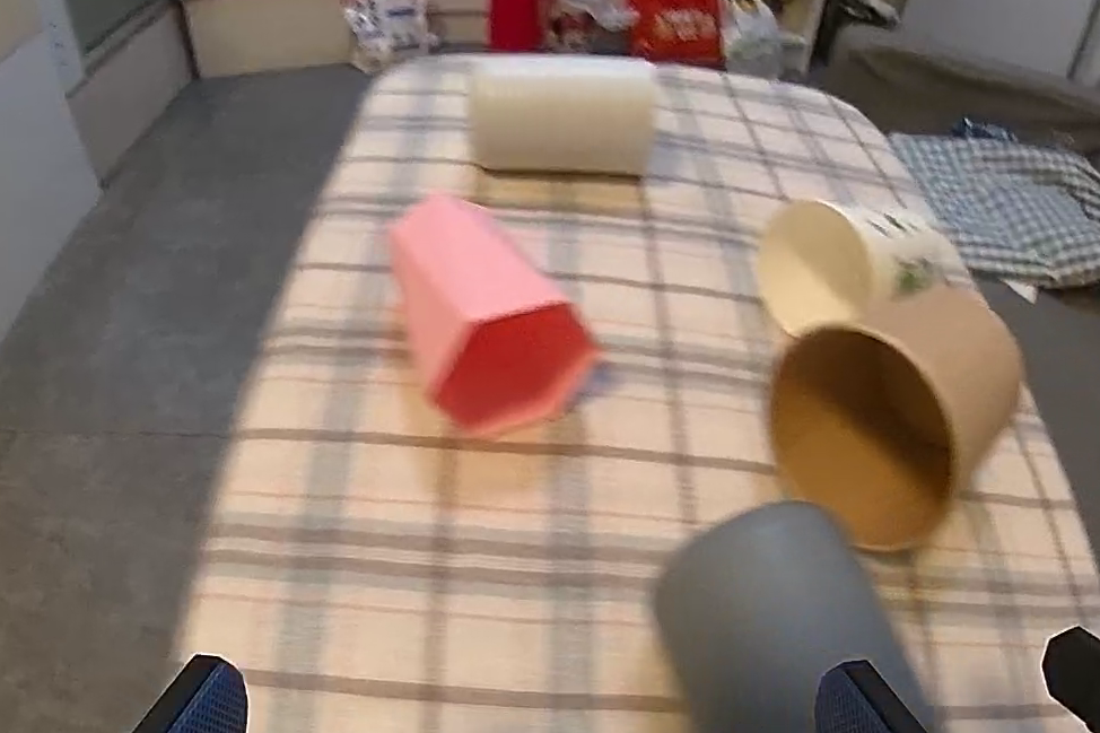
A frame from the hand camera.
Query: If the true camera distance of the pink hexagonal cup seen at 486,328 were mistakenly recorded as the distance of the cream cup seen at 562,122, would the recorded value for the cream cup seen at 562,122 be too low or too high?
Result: Too low.
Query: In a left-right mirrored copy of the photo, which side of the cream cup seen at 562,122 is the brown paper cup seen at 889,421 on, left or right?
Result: Left.
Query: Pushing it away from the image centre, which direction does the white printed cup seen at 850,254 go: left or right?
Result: Right.
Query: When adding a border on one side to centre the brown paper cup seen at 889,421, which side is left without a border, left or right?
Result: Left.
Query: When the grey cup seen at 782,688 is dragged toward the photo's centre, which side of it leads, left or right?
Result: Left.
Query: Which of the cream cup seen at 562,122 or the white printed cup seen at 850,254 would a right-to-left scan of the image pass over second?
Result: The cream cup.
